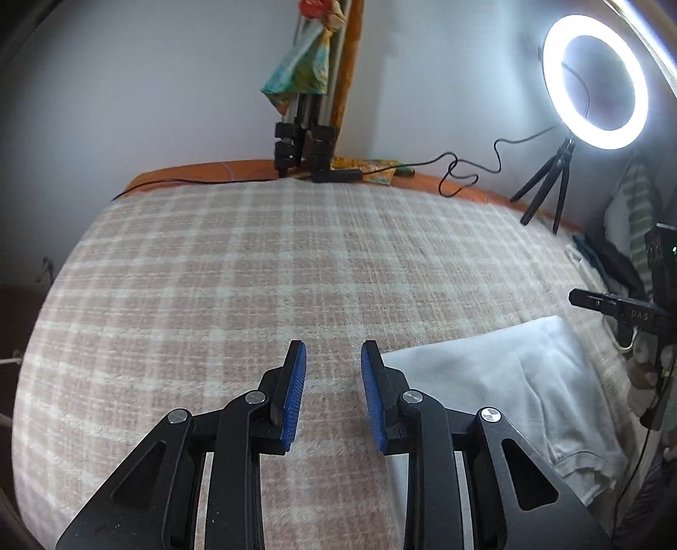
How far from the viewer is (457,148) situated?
0.39 m

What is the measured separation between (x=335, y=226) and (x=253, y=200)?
0.342ft

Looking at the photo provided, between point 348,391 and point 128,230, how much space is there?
0.29m

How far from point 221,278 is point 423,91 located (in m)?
0.39

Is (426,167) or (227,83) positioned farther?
(426,167)

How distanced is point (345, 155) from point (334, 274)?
26.5 cm

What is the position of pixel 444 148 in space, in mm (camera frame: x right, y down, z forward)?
(198, -238, 393)

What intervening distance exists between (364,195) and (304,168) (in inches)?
3.87

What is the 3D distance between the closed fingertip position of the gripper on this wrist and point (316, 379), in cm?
4.1

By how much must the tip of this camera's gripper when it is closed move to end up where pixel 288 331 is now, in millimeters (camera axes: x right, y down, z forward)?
(-32, 0, 49)

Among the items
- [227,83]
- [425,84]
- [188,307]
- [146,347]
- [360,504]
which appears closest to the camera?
[360,504]

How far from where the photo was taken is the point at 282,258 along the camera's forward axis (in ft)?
0.74

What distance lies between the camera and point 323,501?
107 mm

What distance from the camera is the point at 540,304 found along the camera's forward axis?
0.24 metres

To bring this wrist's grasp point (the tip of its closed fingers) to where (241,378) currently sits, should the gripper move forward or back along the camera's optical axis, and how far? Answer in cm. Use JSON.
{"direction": "forward", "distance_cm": 2.1}

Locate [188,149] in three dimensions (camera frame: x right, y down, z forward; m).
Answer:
(-0.234, -0.213, 0.333)

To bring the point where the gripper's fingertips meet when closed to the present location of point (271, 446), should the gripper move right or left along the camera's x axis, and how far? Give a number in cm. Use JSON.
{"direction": "left", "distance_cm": 1.8}

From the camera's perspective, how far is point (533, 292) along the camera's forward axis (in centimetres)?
24.8

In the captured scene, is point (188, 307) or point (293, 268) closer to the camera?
point (188, 307)

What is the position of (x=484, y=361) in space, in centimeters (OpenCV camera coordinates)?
(11.1, 5.8, 16.1)

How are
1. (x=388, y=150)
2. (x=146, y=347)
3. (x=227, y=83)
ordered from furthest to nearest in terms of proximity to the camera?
1. (x=388, y=150)
2. (x=227, y=83)
3. (x=146, y=347)

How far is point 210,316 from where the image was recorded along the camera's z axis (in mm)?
178

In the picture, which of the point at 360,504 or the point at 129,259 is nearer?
the point at 360,504

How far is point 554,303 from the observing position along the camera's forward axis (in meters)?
0.24

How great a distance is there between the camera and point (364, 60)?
27.0 cm

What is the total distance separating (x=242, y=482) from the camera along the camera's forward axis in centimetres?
4.6

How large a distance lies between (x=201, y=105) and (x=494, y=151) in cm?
52.5
